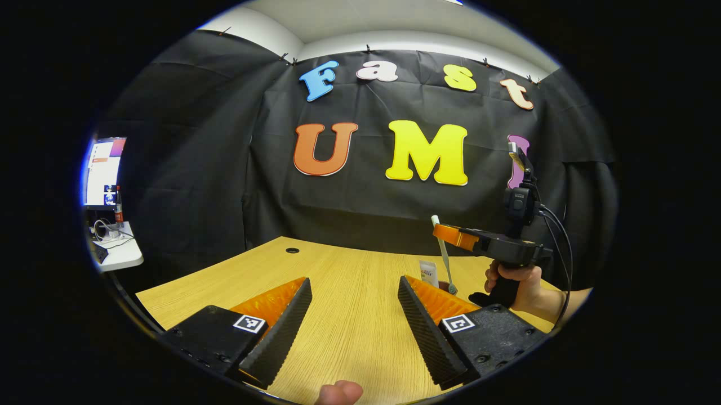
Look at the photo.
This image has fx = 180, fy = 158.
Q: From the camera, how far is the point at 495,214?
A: About 62.4 cm.
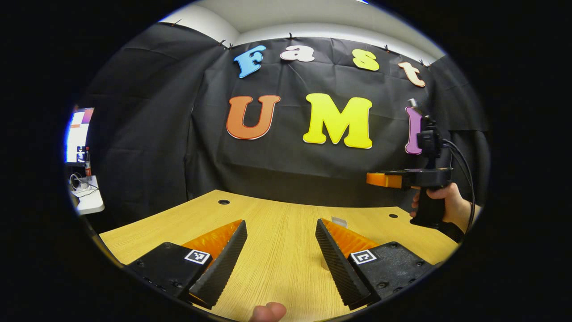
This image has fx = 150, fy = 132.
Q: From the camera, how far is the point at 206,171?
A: About 73.4 cm.
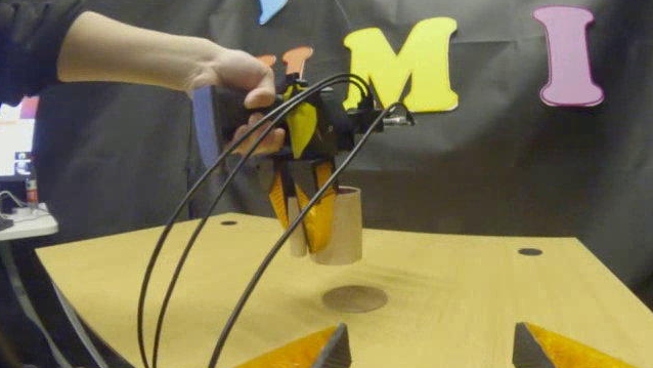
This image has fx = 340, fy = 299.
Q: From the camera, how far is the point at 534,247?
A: About 56.8 cm.
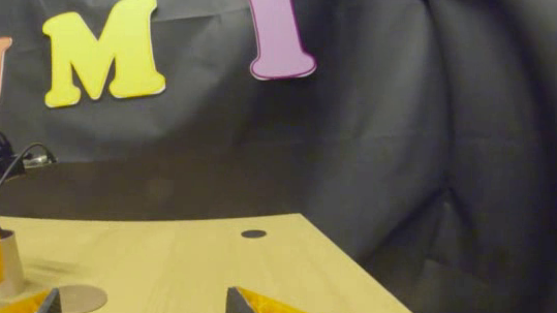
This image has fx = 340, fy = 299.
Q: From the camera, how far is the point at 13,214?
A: About 69.2 cm.
